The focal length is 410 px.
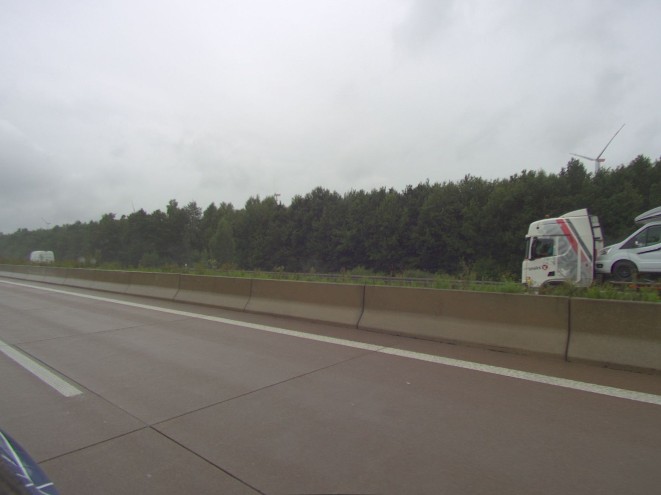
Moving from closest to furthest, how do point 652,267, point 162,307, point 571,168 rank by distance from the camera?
1. point 162,307
2. point 652,267
3. point 571,168

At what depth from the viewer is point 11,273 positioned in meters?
26.9

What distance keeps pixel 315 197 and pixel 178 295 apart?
2663 inches

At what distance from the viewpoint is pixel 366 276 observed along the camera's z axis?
26.2 feet

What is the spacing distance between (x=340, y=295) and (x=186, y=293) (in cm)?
587

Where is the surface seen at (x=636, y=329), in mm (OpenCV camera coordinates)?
(3737, 978, 4973)

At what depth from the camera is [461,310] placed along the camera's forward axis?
6494 mm

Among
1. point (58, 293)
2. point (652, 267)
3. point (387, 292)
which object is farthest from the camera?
point (58, 293)

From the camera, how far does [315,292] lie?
28.6 feet

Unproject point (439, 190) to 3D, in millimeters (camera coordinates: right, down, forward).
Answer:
(16068, -8119, 60338)

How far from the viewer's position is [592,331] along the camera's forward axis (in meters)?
5.30

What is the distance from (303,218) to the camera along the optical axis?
3117 inches

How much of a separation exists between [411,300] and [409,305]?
88 millimetres

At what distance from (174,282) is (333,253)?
56.1m

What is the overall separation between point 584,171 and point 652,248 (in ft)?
142

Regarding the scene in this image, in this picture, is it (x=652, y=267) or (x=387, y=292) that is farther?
(x=652, y=267)

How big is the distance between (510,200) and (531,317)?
2027 inches

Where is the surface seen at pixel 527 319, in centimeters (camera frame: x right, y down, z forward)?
(281, 100, 582)

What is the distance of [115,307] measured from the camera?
11.7 m

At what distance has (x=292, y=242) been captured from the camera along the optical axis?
253 feet

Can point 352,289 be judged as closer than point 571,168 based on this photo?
Yes

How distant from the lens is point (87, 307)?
1197 centimetres
